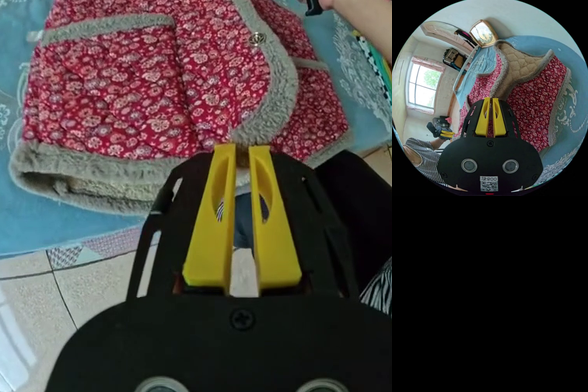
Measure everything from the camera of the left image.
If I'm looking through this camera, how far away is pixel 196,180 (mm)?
99mm
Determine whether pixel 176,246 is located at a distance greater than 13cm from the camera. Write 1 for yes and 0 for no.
0
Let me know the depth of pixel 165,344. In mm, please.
51mm
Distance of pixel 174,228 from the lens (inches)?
3.3in
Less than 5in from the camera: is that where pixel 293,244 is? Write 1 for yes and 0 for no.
1
